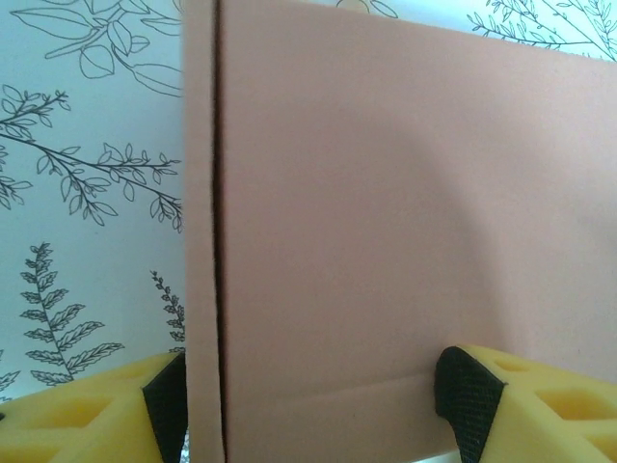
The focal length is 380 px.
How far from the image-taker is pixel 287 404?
9.0 centimetres

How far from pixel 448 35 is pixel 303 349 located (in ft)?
0.377

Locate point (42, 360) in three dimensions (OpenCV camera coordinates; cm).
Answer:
(-7.0, 3.3, 9.7)

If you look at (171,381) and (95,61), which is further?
(95,61)

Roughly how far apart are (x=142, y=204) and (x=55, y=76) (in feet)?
0.131

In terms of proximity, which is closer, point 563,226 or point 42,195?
point 42,195

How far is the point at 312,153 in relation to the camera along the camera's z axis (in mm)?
100

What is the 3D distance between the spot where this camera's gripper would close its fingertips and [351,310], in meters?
0.017

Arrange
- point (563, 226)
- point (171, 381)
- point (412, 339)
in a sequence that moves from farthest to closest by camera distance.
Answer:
1. point (563, 226)
2. point (412, 339)
3. point (171, 381)

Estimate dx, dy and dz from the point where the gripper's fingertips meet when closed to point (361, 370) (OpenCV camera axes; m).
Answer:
(0.011, 0.001, 0.003)

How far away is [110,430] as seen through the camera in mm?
59

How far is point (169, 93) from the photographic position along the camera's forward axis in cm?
10.8

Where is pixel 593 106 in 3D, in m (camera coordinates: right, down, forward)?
(0.112, -0.050, 0.147)

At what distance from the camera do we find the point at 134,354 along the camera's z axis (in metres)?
0.104

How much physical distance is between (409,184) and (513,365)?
0.175 ft

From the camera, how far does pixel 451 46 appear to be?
12.8 cm

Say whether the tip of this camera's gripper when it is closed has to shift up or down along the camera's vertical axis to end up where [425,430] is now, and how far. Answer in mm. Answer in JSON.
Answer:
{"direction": "down", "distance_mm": 19}

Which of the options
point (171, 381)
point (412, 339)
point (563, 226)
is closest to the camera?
point (171, 381)

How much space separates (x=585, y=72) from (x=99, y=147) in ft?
0.594

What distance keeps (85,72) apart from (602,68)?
18.7 cm

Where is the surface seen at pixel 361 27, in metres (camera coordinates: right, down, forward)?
(0.015, -0.064, 0.117)

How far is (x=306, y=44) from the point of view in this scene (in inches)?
4.22

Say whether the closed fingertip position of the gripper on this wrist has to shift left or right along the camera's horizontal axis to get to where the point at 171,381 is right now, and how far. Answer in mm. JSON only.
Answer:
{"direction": "left", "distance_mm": 33}

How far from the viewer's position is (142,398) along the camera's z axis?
0.069 metres

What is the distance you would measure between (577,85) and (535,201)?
0.061 metres

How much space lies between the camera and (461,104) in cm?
12.1
